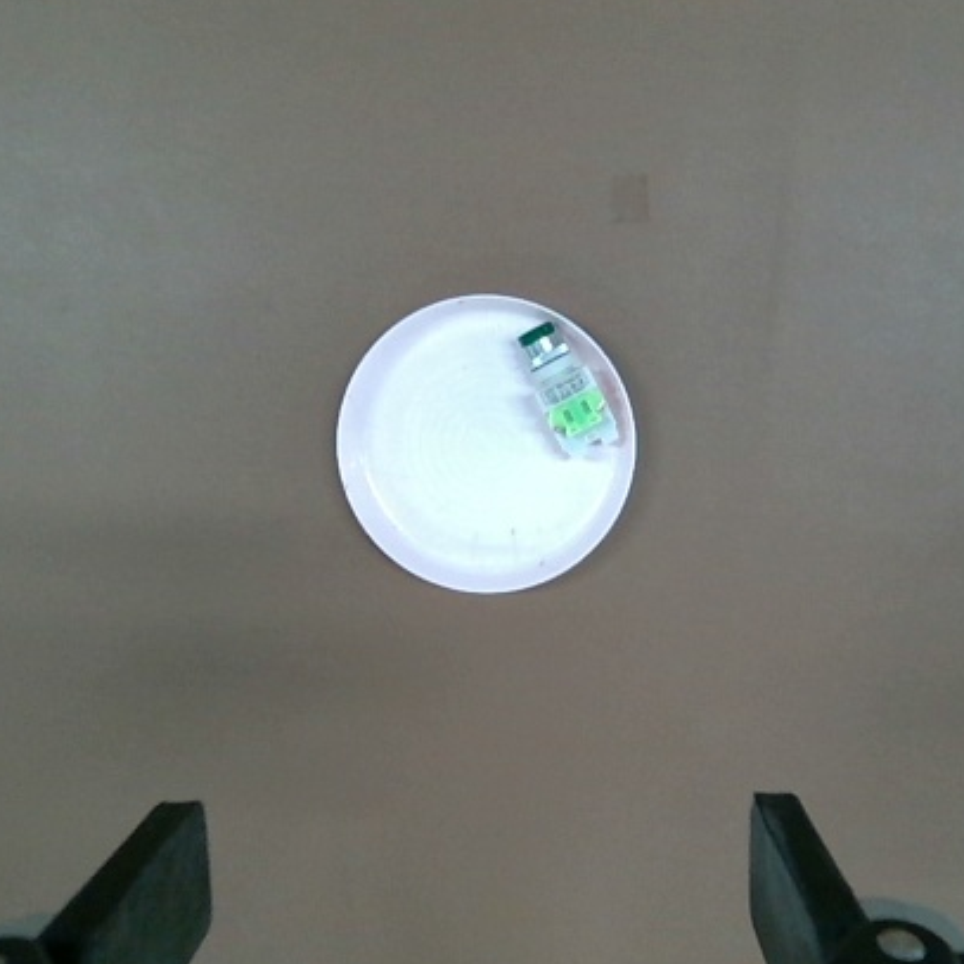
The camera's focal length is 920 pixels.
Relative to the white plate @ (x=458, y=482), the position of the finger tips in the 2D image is lower.
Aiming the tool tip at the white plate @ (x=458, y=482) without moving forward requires 0.044 m to the left and 0.018 m up.
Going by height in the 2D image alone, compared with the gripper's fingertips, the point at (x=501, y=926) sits lower.
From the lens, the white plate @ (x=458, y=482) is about 0.582 m away.
